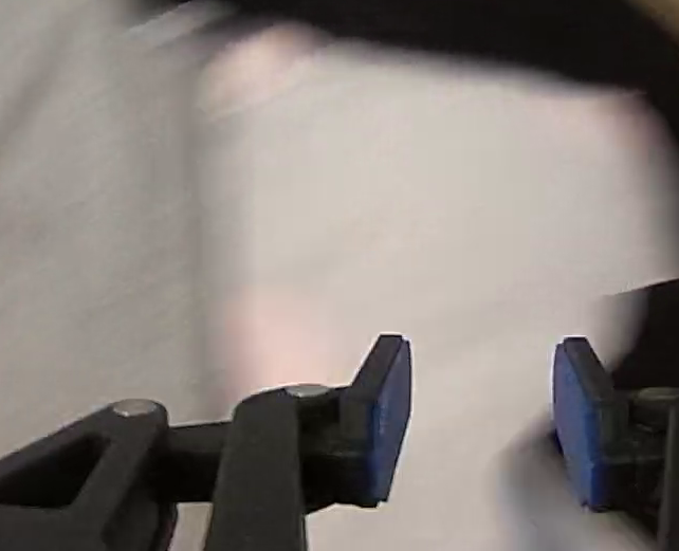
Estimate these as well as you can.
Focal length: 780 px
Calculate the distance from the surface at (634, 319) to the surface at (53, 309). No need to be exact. 0.21 meters
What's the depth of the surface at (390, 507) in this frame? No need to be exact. 0.23 meters
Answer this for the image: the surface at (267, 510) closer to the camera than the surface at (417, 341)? Yes
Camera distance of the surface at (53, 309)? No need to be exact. 0.30 meters
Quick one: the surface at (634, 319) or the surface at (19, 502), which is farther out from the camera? The surface at (634, 319)
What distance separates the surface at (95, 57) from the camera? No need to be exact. 0.36 meters
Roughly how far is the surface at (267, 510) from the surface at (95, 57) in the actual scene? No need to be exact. 0.33 meters
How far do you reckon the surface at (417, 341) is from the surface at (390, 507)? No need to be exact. 0.05 meters
